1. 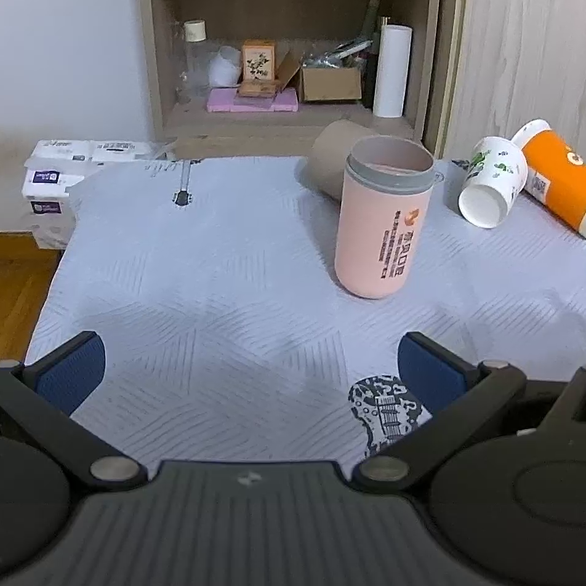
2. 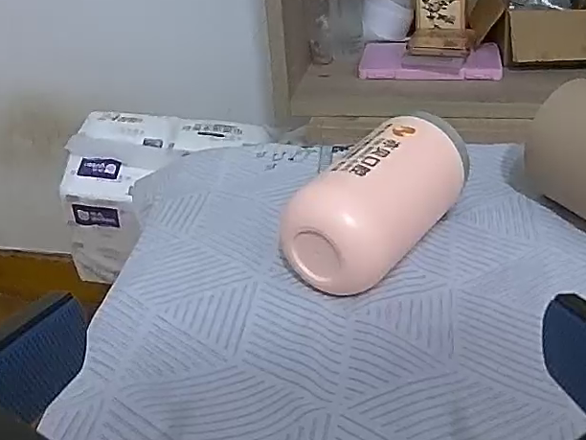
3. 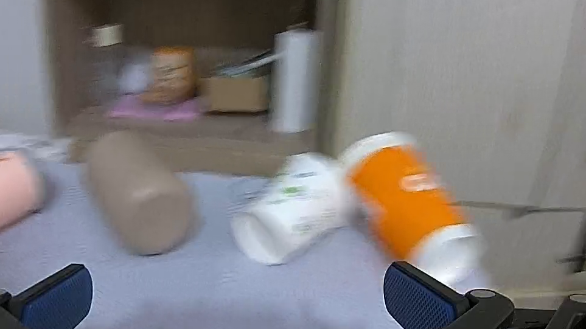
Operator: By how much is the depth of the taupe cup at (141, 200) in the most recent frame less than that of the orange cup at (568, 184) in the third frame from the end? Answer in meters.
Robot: 0.063 meters
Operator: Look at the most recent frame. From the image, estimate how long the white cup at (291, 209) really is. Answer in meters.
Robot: 0.111 meters
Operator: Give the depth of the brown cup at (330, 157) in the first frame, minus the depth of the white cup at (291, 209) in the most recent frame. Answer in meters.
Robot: 0.067 meters
